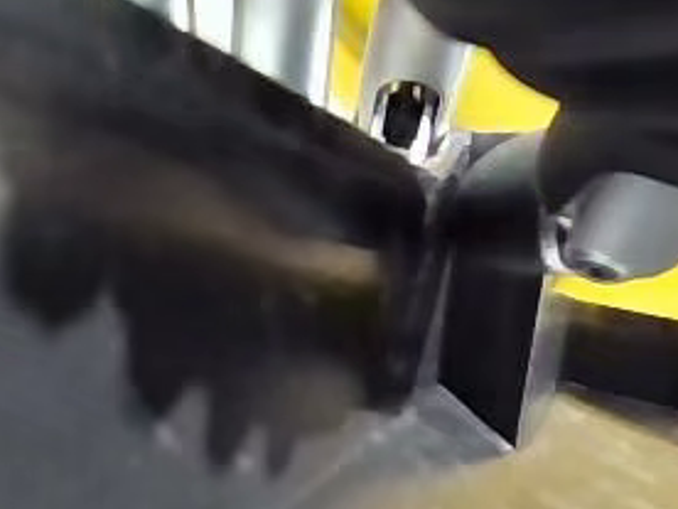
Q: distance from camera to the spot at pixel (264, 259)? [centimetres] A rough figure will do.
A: 11
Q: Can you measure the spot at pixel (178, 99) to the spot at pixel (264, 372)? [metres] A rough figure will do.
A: 0.06
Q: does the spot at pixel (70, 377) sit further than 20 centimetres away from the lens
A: nope
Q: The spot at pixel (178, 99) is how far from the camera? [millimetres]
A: 80
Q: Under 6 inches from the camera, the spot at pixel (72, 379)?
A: yep
